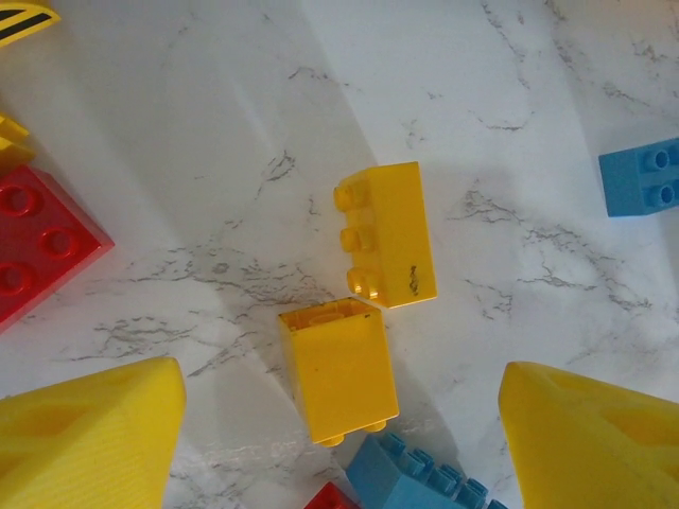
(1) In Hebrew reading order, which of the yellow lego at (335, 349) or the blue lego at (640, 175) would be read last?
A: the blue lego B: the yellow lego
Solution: B
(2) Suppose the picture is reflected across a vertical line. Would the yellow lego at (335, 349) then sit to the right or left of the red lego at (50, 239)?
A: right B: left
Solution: B
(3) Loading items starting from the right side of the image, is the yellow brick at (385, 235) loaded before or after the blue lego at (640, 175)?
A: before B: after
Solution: B
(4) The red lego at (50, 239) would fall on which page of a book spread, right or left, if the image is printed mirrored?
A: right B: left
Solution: A
